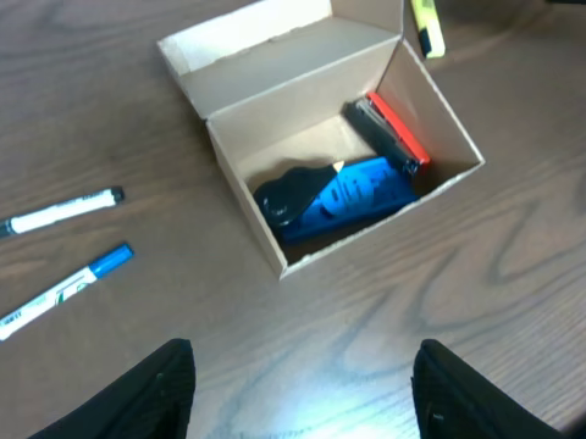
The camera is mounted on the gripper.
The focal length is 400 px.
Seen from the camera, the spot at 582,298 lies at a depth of 408mm.
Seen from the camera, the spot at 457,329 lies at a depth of 391mm.
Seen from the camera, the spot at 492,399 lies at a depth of 65mm.
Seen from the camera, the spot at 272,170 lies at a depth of 416mm.
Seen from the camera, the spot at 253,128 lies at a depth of 370mm.
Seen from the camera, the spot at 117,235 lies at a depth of 389mm.
